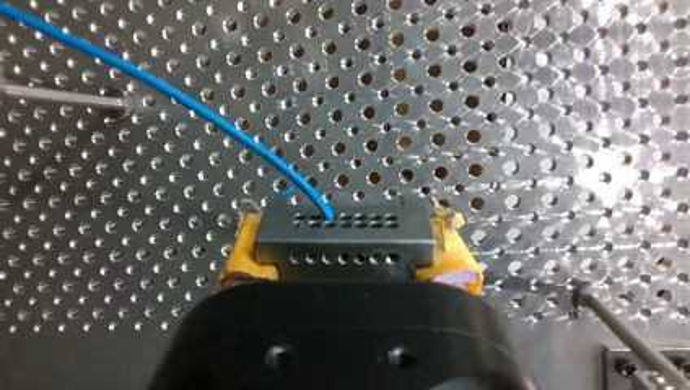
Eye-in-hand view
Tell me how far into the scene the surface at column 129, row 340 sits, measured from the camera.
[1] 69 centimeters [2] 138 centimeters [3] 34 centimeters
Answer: 3
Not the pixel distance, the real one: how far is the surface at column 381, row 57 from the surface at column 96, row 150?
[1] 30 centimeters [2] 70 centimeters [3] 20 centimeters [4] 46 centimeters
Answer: 3
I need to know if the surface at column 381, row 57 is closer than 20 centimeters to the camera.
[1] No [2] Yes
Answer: 1
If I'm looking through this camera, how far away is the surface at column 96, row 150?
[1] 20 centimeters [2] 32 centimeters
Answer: 2
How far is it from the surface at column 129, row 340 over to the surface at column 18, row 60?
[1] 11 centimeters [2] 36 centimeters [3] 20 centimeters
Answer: 3
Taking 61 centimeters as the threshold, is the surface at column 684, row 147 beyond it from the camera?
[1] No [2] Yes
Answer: 1
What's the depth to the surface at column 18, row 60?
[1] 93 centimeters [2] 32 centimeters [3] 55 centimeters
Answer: 2
